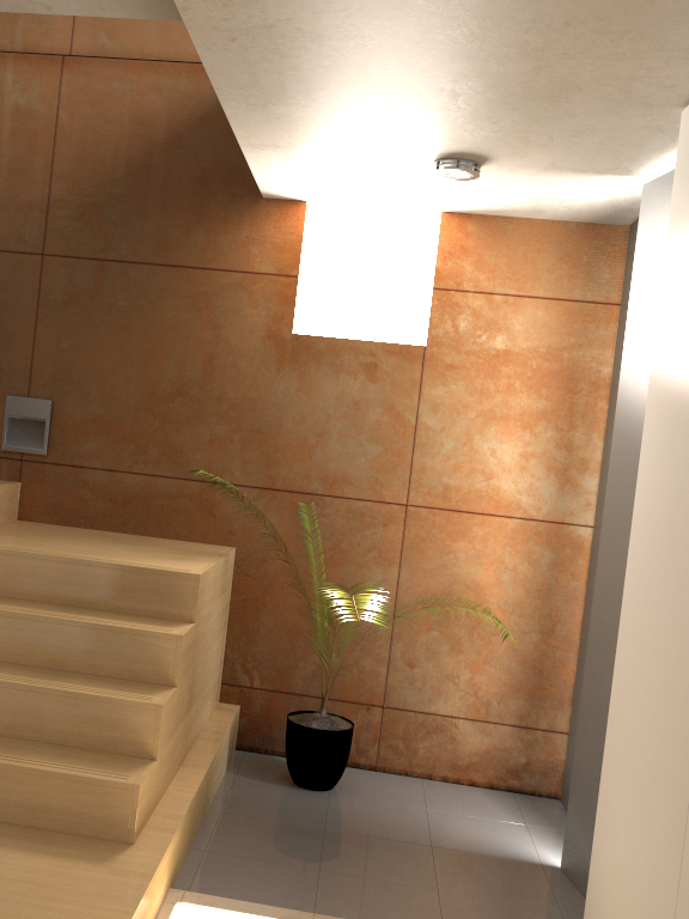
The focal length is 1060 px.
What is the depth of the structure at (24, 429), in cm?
503.7
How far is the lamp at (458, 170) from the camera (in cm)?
391.5
